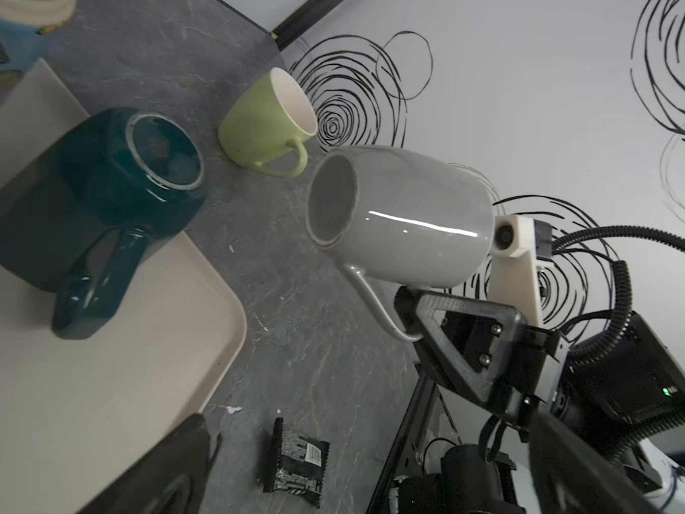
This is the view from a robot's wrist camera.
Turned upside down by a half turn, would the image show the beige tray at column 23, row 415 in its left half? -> no
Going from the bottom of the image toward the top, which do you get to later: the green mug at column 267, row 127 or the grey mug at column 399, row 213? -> the green mug
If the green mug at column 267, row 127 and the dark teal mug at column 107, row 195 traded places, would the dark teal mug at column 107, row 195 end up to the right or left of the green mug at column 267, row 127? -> right
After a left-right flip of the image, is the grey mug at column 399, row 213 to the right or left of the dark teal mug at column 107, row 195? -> left
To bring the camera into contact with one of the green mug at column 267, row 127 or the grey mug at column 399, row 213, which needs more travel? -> the green mug
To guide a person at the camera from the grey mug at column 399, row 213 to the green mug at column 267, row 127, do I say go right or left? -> left
